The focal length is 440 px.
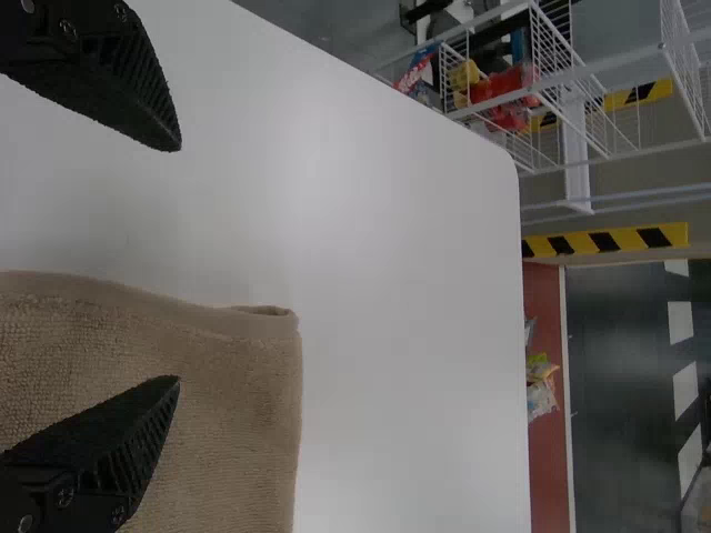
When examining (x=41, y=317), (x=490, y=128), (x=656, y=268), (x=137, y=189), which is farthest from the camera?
(x=656, y=268)

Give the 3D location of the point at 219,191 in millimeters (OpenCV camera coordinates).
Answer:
(-86, -45, 276)

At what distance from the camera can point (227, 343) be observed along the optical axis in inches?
9.26

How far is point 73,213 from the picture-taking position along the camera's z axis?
8.54 inches

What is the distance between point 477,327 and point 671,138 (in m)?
1.844

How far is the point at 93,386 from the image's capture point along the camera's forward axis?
21.3 centimetres

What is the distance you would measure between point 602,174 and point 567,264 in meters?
0.911

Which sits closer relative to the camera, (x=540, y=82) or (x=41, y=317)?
(x=41, y=317)

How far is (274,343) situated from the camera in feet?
0.803

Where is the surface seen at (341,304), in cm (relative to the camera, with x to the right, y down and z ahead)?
(-1.0, 3.4, 34.6)

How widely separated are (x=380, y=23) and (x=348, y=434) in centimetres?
175.7

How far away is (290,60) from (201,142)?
4.16 inches

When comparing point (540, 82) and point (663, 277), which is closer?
point (540, 82)

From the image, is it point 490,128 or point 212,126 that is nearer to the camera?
point 212,126

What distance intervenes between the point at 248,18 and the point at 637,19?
209.9 cm

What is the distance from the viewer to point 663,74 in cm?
177.6

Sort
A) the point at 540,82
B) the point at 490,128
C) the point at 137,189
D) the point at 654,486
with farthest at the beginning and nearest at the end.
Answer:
the point at 654,486, the point at 490,128, the point at 540,82, the point at 137,189

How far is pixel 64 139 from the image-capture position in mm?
215

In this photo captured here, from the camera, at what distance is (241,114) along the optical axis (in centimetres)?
29.1

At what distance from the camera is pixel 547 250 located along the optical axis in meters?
2.124

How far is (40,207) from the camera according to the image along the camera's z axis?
207mm

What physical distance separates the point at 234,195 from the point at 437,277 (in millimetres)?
234

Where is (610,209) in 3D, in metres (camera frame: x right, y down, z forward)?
(1.093, -0.227, 1.851)
